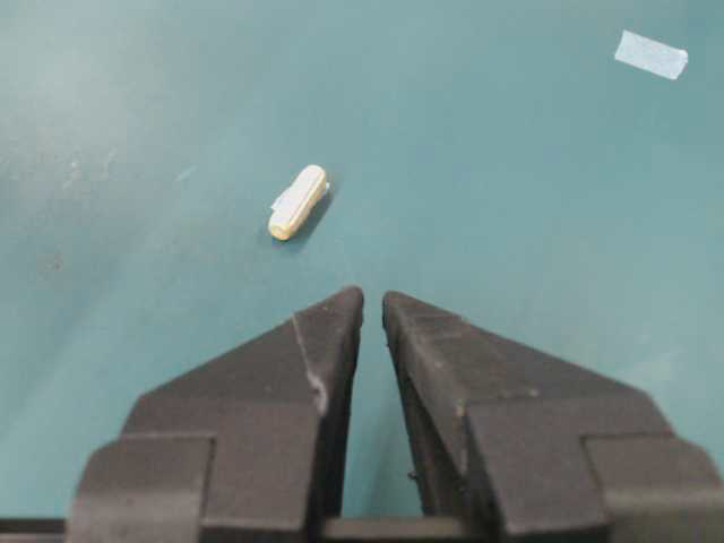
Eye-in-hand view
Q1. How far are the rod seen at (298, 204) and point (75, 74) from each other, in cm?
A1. approximately 8.1 centimetres

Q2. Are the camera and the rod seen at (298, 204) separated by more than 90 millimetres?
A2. yep

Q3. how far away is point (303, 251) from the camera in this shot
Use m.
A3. approximately 0.206 metres

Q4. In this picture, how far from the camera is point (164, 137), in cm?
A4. approximately 21.6 centimetres

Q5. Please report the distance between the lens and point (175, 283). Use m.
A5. approximately 0.194 metres

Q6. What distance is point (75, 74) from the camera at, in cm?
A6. approximately 22.2 centimetres

